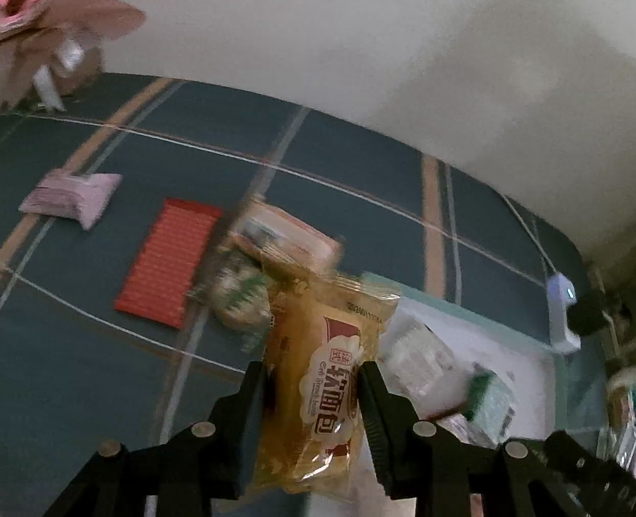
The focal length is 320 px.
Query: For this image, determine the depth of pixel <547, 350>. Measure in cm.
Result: 29.8
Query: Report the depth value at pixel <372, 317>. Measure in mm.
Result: 122
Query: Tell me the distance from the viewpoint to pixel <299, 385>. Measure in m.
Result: 0.098
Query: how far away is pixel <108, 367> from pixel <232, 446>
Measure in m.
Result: 0.193
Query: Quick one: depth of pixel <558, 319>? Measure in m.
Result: 0.347
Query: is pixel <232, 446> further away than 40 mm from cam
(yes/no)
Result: yes
